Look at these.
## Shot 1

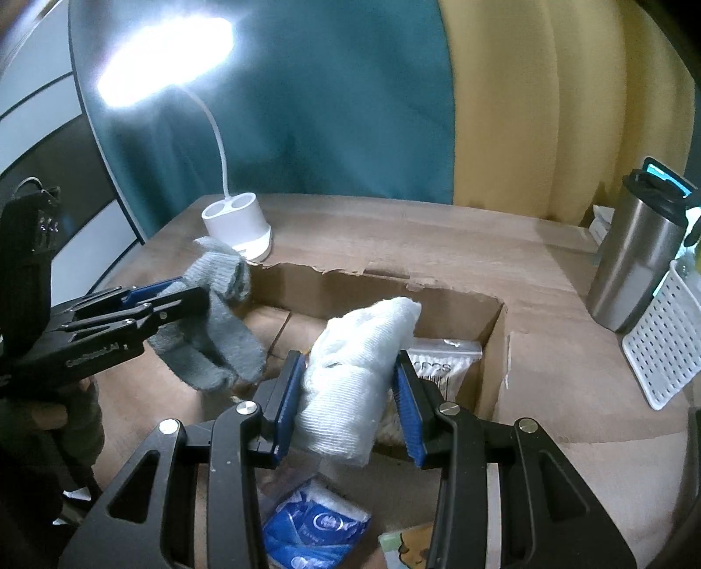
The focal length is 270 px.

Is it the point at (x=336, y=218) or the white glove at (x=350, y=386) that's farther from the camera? the point at (x=336, y=218)
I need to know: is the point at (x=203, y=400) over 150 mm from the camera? yes
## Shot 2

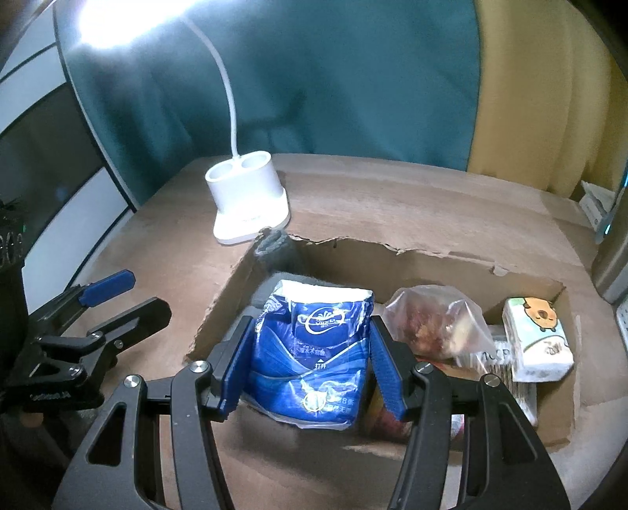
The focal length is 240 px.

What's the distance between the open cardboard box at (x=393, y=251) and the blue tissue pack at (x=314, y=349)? 84 mm
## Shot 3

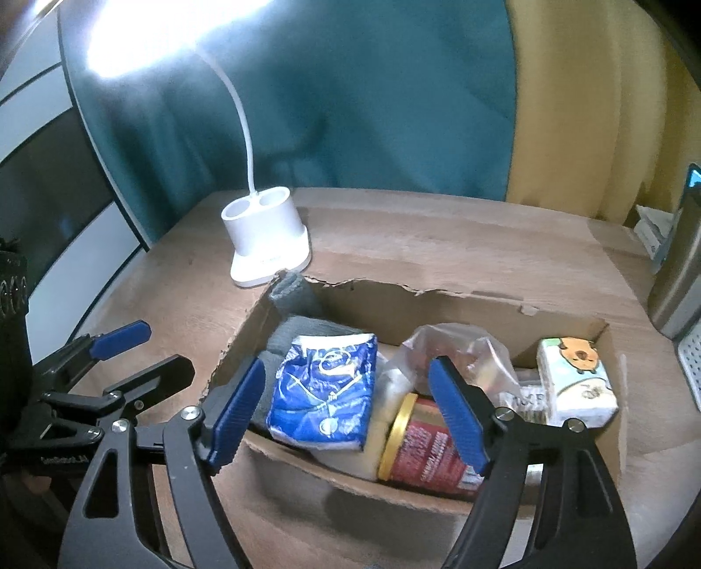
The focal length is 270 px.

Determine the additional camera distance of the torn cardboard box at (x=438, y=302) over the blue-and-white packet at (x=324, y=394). 24 mm
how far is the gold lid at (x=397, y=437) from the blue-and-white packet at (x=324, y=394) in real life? 47 mm
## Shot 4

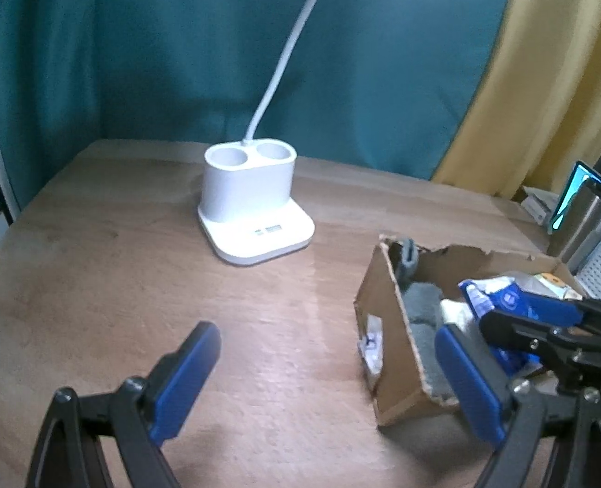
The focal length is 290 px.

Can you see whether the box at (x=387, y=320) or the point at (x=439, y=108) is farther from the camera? the point at (x=439, y=108)
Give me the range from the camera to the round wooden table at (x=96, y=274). 202 mm
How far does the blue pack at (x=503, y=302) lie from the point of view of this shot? 147 mm
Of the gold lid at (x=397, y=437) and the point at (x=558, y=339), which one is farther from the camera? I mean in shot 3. the point at (x=558, y=339)
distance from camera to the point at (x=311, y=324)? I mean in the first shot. 267 mm
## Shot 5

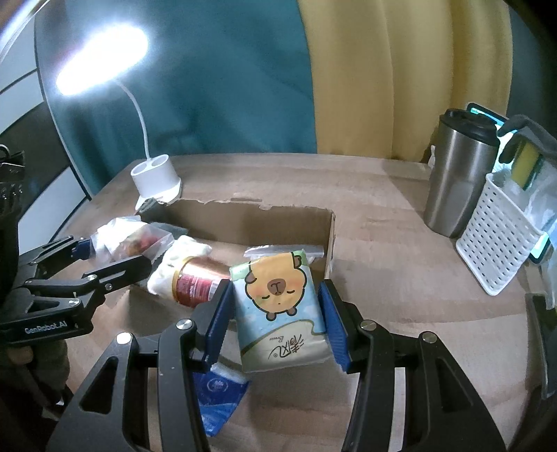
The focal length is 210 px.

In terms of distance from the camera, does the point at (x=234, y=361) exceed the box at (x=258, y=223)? no
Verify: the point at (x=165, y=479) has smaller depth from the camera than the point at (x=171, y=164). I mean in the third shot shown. yes
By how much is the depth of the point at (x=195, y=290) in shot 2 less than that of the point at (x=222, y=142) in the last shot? 225 mm
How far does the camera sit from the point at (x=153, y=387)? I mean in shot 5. 144 mm
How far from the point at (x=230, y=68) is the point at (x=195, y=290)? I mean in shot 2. 369 mm
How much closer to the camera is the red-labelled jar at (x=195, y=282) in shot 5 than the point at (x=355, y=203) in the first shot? 273 mm
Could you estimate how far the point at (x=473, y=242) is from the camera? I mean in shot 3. 295 mm
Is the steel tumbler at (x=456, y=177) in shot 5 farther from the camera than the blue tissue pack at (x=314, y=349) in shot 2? yes
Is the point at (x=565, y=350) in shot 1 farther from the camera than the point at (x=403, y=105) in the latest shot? no
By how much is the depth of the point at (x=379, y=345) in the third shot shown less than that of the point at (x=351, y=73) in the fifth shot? 64 mm
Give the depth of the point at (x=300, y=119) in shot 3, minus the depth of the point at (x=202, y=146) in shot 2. -142 mm
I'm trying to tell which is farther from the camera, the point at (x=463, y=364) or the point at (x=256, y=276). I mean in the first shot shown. the point at (x=256, y=276)
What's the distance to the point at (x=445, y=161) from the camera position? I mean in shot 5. 186 mm
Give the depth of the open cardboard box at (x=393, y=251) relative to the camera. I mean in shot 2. 155 mm
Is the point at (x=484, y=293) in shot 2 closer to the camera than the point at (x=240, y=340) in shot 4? yes
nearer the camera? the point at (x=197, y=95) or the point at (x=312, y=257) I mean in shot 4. the point at (x=312, y=257)
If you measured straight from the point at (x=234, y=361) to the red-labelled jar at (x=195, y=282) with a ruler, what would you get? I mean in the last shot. 87 mm
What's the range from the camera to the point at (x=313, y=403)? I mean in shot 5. 138 mm
